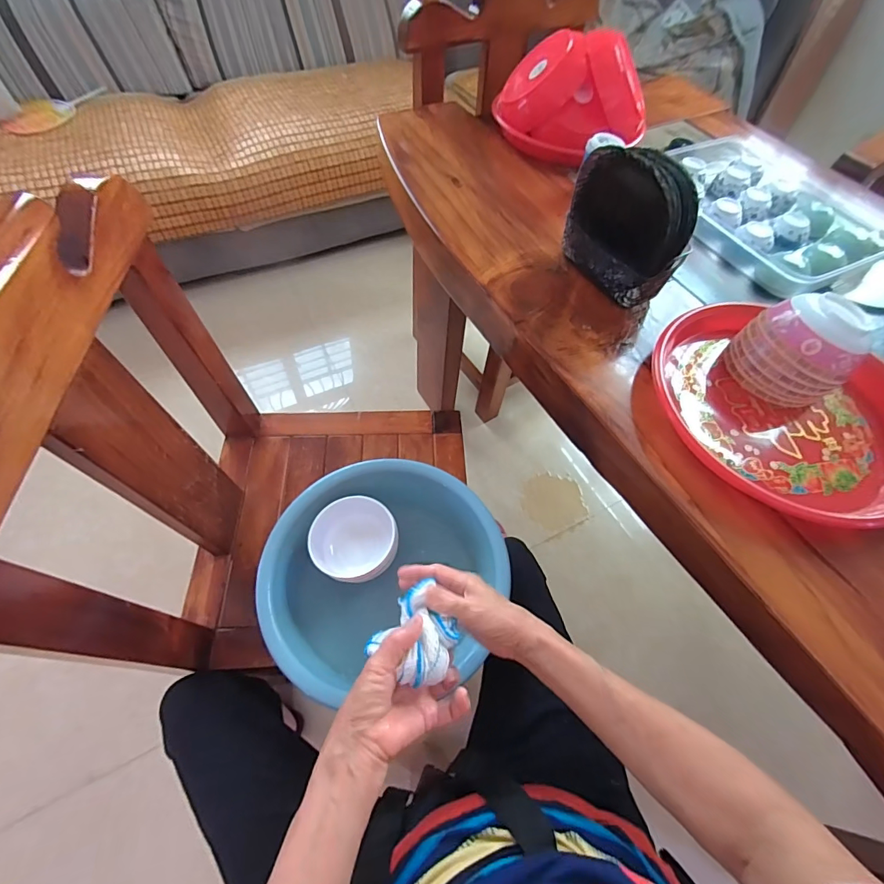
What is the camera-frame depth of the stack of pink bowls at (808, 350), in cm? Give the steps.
Opposite edges: (753, 396), (848, 300)
Physical size across the view: about 15.0 cm
Size in pixels = sqrt((848 - 753)^2 + (396 - 300)^2) = 135 px
Focal length: about 430 px
Depth = focal length * physical size / size in pixels = 430 * 15.0 / 135 = 47.8 cm
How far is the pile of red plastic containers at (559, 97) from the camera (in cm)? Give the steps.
Opposite edges: (491, 107), (645, 107)
Physical size across the view: about 26.6 cm
Size in pixels = 645 - 491 = 154 px
Depth = focal length * physical size / size in pixels = 430 * 26.6 / 154 = 74.3 cm
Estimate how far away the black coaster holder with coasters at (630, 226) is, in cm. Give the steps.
Opposite edges: (630, 146), (630, 308)
Physical size across the view: about 20.0 cm
Size in pixels = 308 - 146 = 162 px
Depth = focal length * physical size / size in pixels = 430 * 20.0 / 162 = 53.1 cm
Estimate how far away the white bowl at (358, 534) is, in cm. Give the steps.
Opposite edges: (307, 539), (398, 539)
Physical size across the view: about 12.5 cm
Size in pixels = 398 - 307 = 91 px
Depth = focal length * physical size / size in pixels = 430 * 12.5 / 91 = 59.1 cm
